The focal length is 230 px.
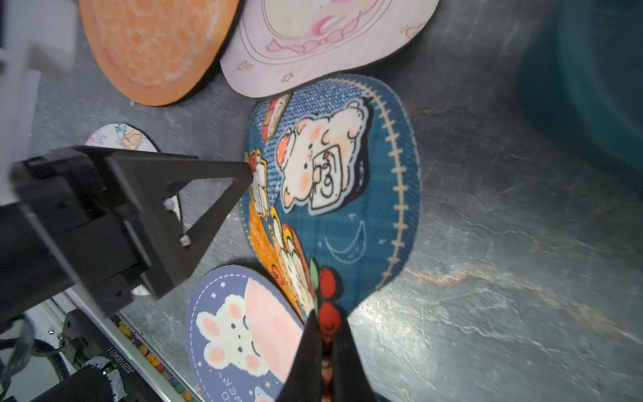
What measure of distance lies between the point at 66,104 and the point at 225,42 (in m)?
0.243

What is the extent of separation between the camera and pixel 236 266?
0.209 m

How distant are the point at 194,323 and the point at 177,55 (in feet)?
0.811

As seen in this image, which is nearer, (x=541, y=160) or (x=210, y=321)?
(x=541, y=160)

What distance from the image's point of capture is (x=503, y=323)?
14.6cm

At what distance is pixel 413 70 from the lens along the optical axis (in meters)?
0.146

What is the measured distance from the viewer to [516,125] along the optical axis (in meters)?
0.133

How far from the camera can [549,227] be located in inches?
5.24

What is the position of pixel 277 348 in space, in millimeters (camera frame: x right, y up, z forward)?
(-40, -127, 203)

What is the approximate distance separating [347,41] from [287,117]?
3.18 inches

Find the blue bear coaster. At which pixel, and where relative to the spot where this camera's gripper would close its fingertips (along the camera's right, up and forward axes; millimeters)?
[347, 195], offset (8, 51, -18)

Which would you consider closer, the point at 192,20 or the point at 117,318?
the point at 192,20

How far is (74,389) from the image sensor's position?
25.2cm

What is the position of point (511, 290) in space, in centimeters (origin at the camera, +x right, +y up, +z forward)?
(12.0, -5.5, 14.2)

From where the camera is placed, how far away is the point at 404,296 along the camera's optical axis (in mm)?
164

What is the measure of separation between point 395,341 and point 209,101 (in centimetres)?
24.2

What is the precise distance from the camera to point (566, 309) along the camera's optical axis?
135mm

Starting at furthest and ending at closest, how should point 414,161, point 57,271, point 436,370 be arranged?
point 436,370, point 57,271, point 414,161
